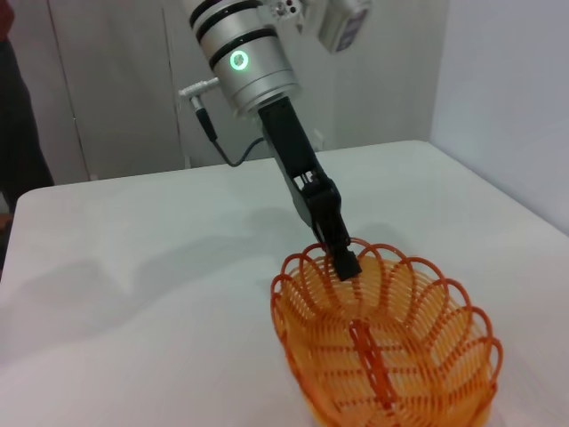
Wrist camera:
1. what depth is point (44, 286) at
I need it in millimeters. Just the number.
532
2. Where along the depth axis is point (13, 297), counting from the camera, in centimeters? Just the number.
51.7
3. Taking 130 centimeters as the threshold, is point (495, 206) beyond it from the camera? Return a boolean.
false
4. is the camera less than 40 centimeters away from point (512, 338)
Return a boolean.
false
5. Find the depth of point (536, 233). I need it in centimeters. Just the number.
63.8
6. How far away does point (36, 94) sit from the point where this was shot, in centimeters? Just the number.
199.0
